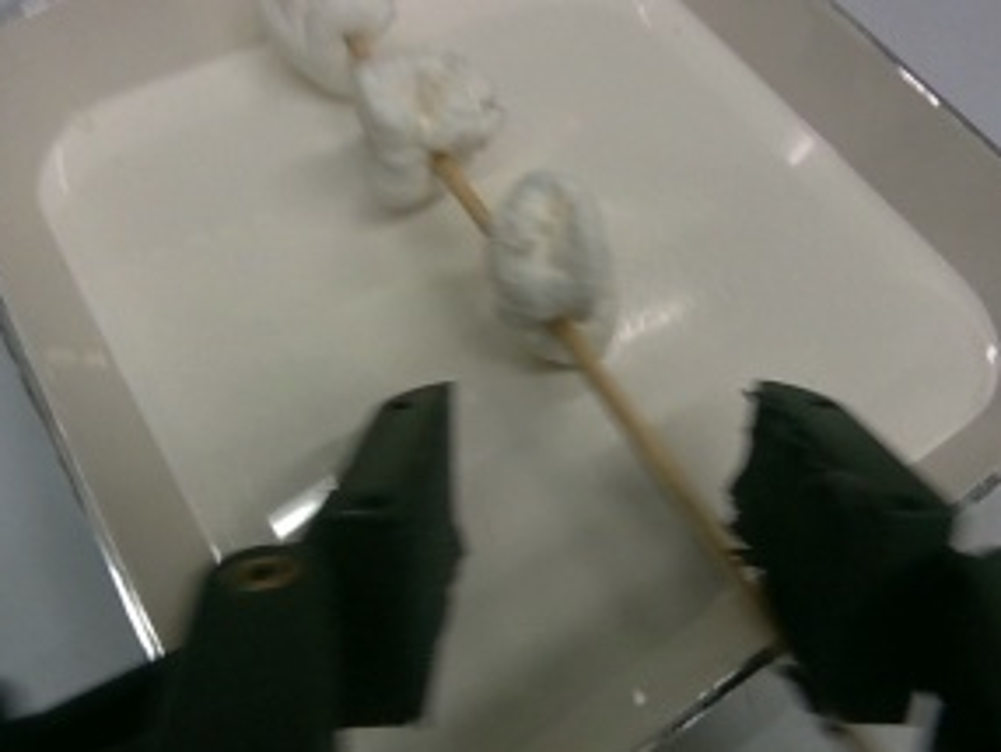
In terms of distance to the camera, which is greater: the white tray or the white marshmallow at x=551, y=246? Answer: the white tray
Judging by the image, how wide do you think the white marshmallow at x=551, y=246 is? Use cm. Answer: 1.7 cm
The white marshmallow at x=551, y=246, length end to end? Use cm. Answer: 2.9 cm
